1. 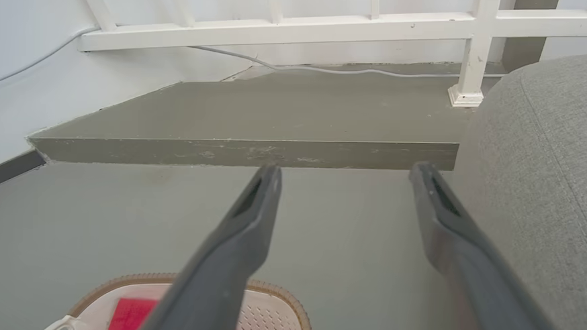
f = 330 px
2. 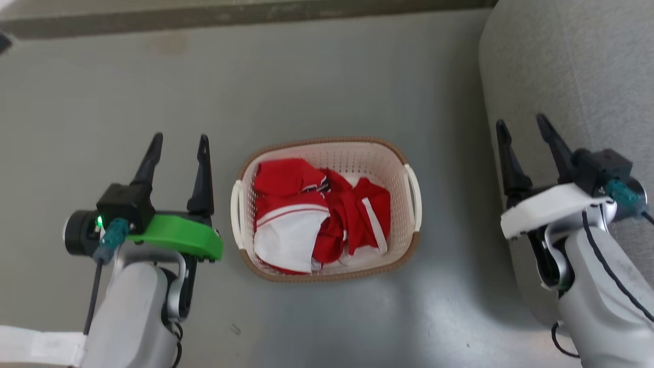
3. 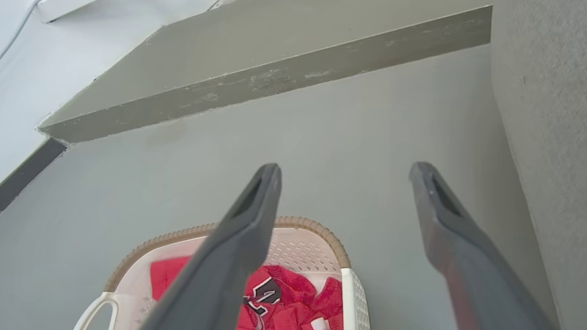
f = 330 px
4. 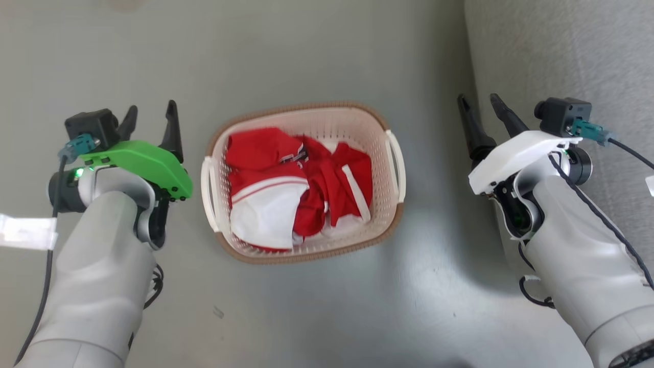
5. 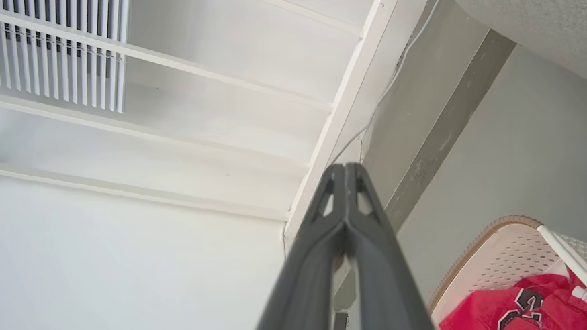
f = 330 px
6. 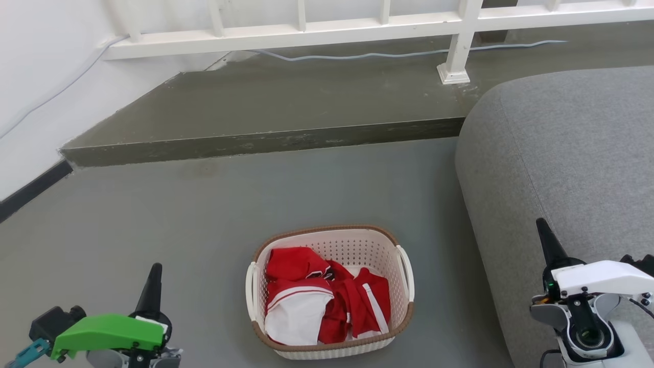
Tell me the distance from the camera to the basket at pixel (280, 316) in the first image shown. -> Estimated at 0.407 meters.
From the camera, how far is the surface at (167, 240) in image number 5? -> 0.982 meters, roughly.
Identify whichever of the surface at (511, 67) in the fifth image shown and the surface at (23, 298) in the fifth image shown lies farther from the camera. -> the surface at (23, 298) in the fifth image shown
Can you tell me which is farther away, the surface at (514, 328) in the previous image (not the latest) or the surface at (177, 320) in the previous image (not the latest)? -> Probably the surface at (177, 320) in the previous image (not the latest).
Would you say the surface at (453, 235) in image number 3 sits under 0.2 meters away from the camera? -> Yes.
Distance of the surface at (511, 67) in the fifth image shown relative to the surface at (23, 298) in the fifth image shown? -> Roughly 1.245 meters.
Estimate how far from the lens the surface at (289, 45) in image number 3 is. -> About 0.589 meters from the camera.
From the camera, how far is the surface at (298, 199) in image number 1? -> 0.651 meters from the camera.
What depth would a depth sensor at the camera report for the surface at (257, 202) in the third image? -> The camera is 0.091 meters from the surface at (257, 202) in the third image.
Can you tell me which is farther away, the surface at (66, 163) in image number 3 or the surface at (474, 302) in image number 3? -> The more distant is the surface at (66, 163) in image number 3.
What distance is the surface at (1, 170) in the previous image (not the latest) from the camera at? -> Estimated at 0.905 meters.
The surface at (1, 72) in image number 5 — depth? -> About 0.774 meters.
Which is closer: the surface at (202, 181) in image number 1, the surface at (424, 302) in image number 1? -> The closer one is the surface at (424, 302) in image number 1.
